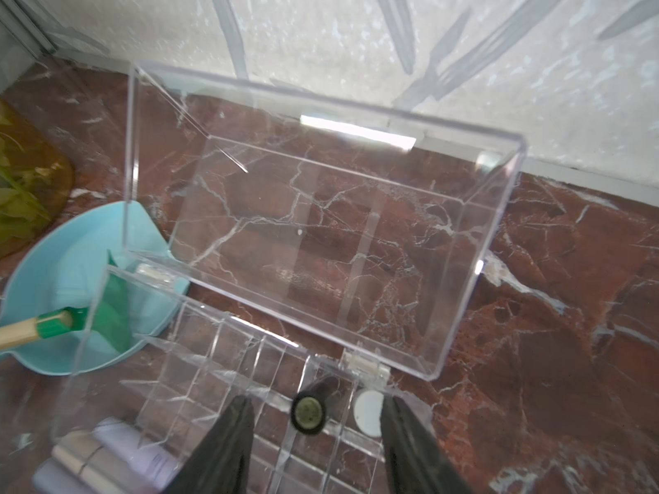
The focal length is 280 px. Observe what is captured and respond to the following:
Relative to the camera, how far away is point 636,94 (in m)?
0.234

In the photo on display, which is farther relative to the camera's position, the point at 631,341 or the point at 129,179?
the point at 129,179

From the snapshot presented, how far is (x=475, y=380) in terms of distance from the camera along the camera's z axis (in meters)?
0.207

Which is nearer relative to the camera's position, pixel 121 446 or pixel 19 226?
pixel 121 446

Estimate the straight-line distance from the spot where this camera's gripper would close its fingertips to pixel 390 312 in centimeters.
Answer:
14.4

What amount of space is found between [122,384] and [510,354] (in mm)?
303

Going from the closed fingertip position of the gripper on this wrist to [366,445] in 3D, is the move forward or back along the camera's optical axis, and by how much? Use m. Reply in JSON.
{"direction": "forward", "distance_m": 0.097}

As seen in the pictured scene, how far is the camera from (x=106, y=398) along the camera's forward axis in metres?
0.213

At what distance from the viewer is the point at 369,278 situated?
0.241 m

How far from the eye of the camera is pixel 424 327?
0.223 m

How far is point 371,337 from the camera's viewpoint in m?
0.222

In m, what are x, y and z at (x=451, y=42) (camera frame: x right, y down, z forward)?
(0.105, -0.165, 0.248)

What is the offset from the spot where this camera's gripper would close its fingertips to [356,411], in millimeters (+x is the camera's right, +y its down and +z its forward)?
(18, 26, 45)

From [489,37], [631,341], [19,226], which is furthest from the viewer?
[19,226]

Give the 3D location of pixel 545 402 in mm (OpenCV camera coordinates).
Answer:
(149, 100, 200)

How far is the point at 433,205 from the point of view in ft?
0.870

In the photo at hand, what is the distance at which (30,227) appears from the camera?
268mm

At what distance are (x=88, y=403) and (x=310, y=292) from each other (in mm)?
196

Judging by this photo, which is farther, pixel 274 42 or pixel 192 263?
pixel 274 42

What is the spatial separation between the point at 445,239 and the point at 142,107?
39.2 cm

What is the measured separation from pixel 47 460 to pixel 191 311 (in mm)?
131

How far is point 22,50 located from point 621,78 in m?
0.762

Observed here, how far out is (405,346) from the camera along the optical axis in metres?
0.218

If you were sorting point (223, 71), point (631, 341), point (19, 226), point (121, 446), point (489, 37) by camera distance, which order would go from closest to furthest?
point (121, 446), point (631, 341), point (489, 37), point (19, 226), point (223, 71)

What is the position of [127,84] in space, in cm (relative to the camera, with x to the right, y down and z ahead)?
(-27.7, -20.8, 36.7)

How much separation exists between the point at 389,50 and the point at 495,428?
0.305 meters

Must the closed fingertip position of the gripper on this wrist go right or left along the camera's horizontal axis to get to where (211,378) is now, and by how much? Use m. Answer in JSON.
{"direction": "left", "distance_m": 0.088}
